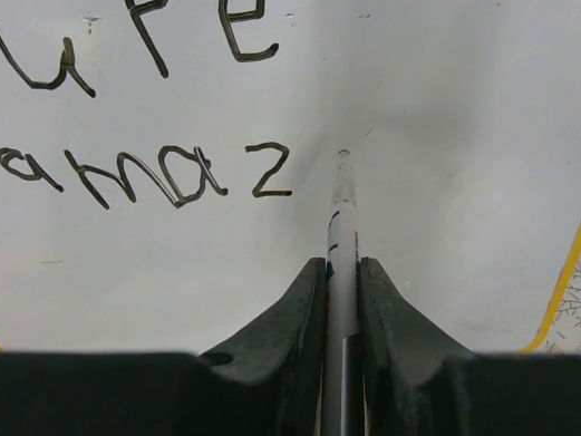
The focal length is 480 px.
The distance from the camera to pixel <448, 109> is 7.9 in.
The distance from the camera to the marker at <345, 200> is 6.2 in.
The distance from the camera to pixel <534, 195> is 8.9 in.
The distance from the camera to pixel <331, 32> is 7.2 in.
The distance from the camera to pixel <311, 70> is 7.6 in.
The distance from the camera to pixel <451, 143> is 8.3 in.
